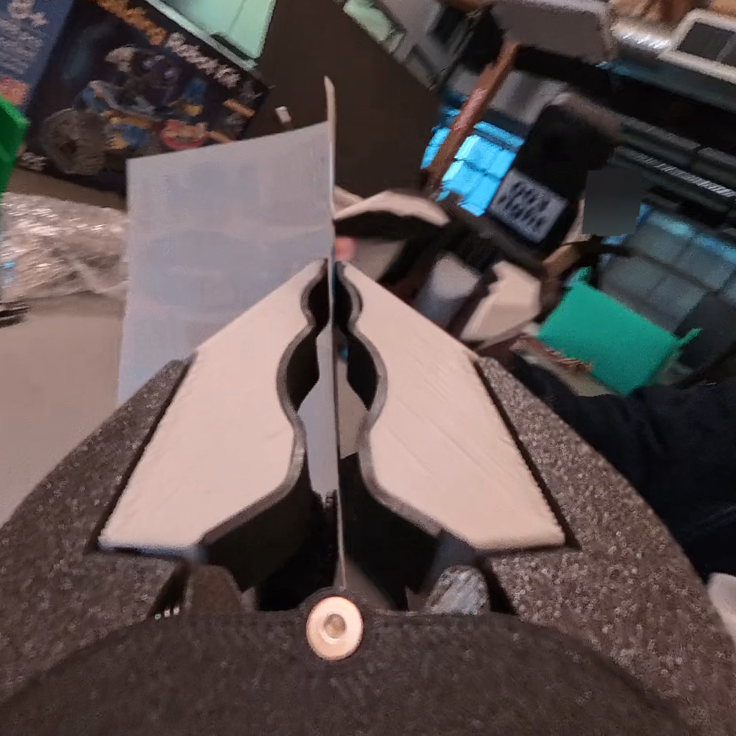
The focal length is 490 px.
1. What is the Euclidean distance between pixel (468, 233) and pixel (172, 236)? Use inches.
Around 6.8 inches.
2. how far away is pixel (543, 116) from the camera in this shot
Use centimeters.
Around 26.2 centimeters.
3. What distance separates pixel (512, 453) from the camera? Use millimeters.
Around 80 millimeters.
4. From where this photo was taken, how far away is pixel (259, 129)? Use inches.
Around 27.6 inches.
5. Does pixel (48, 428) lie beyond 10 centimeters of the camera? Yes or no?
Yes.
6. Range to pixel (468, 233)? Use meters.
Around 0.272 meters.
